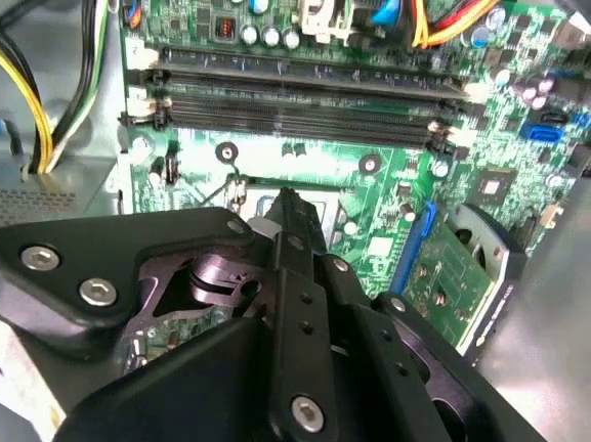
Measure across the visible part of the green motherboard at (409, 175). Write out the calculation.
Physical size ≈ 24.3 cm
Endpoints: (130, 172), (576, 178)
Apparent size = √((576 − 130)² + (178 − 172)²) = 446 px
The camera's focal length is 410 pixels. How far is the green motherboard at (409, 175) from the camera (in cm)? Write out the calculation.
Depth = focal length × physical size / apparent size = 410 × 24.3 / 446 = 22.3 cm
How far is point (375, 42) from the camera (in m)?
0.161
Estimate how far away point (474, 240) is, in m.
0.187
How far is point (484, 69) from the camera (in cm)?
18.8
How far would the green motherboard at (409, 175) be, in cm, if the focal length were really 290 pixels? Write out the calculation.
Depth = focal length × physical size / apparent size = 290 × 24.3 / 446 = 15.8 cm
